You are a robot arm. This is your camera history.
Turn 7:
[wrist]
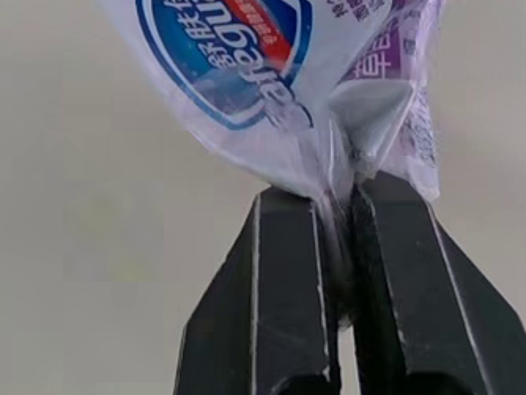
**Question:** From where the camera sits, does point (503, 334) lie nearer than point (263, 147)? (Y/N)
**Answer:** Y

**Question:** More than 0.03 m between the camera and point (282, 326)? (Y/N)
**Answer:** Y

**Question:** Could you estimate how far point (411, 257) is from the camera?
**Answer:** 0.069 m

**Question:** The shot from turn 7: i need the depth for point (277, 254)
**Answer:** 0.071 m

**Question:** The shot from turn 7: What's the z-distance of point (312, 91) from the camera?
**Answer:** 0.103 m

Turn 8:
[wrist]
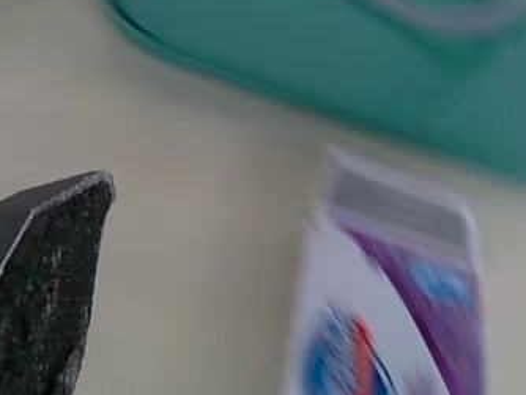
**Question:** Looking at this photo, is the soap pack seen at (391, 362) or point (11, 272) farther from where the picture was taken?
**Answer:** the soap pack seen at (391, 362)

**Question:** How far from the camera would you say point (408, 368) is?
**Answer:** 0.179 m

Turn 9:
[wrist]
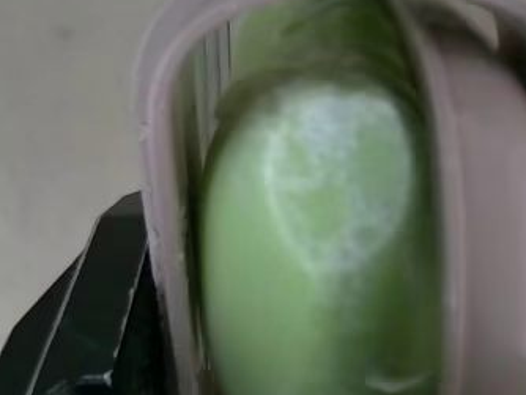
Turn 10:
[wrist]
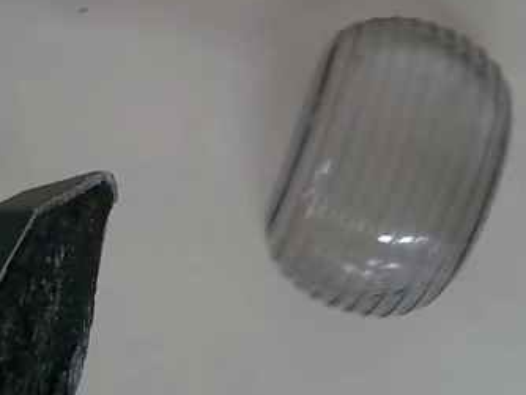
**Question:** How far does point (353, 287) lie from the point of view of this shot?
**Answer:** 0.130 m

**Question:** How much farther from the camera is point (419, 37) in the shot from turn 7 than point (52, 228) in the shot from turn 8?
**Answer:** 0.032 m

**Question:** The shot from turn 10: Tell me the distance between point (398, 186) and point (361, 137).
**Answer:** 0.012 m

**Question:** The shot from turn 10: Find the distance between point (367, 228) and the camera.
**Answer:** 0.127 m

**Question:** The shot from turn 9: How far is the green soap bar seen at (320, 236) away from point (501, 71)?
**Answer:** 0.026 m

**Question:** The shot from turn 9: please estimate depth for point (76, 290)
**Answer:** 0.067 m

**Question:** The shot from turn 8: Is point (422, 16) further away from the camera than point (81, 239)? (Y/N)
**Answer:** Y

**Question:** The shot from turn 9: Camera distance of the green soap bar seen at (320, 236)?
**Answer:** 0.055 m

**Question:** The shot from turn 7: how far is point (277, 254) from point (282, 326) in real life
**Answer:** 0.010 m

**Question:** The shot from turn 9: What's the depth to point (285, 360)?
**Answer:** 0.058 m

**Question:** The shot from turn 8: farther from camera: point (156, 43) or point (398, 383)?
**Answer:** point (156, 43)

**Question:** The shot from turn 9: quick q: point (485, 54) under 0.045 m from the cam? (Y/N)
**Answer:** N

